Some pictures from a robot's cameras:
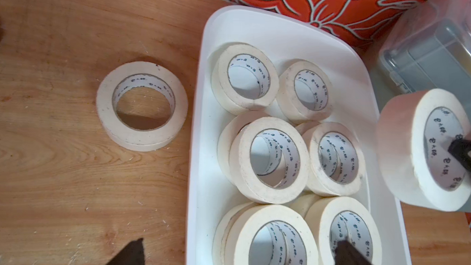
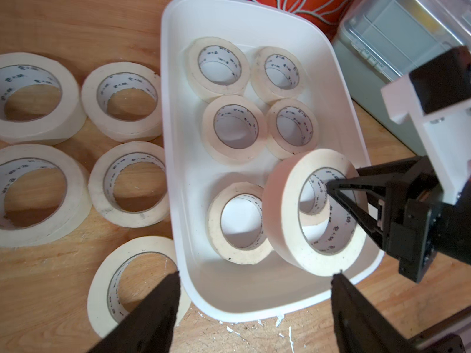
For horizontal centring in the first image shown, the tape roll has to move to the left.
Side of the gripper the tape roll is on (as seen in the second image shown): left
